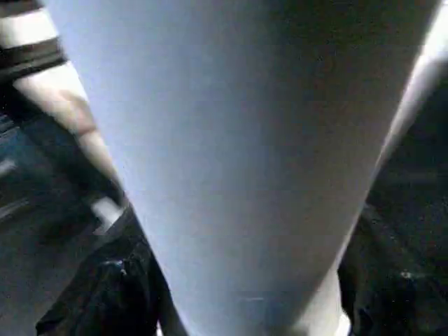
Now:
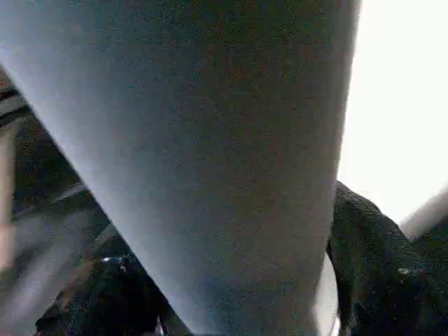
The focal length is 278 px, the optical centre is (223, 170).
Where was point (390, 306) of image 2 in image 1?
on the gripper
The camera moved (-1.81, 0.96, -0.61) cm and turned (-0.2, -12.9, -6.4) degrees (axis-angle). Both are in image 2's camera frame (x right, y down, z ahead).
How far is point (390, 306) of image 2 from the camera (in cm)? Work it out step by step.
Match in image 1: it moves with the camera, so can't triangulate
Depth ≈ 6.1 cm
